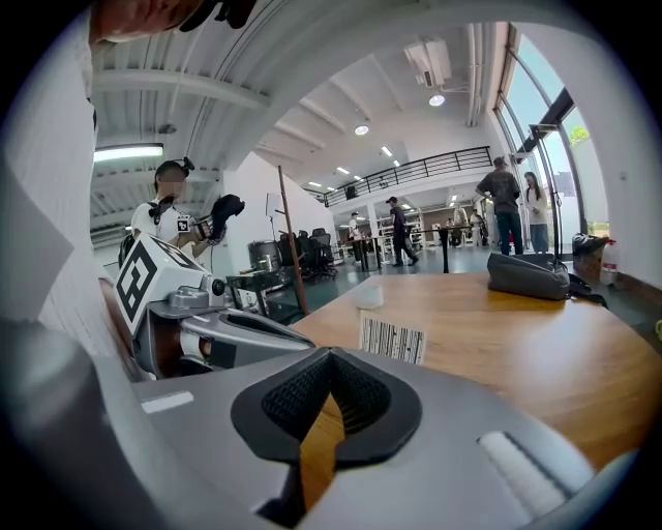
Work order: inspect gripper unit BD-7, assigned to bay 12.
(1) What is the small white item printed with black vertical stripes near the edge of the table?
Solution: It is a barcode label.
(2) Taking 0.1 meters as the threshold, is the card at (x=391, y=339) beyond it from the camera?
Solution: Yes
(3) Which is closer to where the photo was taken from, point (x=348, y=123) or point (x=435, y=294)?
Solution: Point (x=435, y=294)
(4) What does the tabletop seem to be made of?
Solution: Wood
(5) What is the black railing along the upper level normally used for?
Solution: Keeping people from falling
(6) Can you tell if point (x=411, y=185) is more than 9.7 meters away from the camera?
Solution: No
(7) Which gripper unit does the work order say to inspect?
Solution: BD-7
